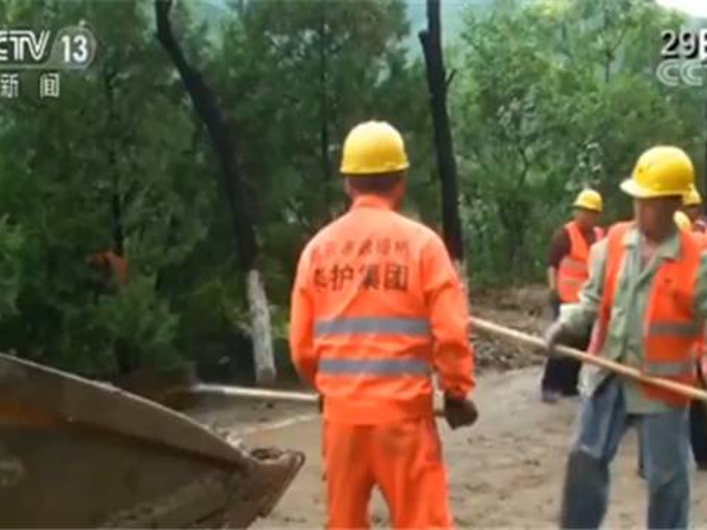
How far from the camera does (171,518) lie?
5.43 meters

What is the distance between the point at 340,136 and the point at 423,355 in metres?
11.0

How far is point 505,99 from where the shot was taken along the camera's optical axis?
77.2ft

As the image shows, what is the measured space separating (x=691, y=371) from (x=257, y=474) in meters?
1.66

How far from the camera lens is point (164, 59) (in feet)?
46.5

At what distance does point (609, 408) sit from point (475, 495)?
9.26ft

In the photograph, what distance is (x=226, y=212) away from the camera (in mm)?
14904

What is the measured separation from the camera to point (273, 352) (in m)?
14.7

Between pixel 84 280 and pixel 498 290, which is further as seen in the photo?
pixel 498 290

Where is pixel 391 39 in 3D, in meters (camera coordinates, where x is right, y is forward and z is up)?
(0.38, 16.71, 2.28)

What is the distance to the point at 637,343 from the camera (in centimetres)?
603

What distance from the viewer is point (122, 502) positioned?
529cm

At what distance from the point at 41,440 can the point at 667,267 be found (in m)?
2.37

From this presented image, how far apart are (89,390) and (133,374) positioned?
344 inches

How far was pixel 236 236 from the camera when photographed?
1469cm

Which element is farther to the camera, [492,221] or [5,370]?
[492,221]

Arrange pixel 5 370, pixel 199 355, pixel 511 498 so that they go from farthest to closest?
pixel 199 355, pixel 511 498, pixel 5 370

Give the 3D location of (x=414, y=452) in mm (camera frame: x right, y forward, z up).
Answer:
(193, 5220, -593)

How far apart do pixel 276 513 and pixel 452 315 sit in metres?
3.37

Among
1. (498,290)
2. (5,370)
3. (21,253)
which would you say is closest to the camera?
(5,370)

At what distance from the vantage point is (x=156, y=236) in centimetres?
1392

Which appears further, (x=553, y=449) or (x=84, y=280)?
(x=84, y=280)

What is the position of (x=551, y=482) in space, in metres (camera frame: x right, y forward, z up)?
(1.11, 9.27, -1.22)
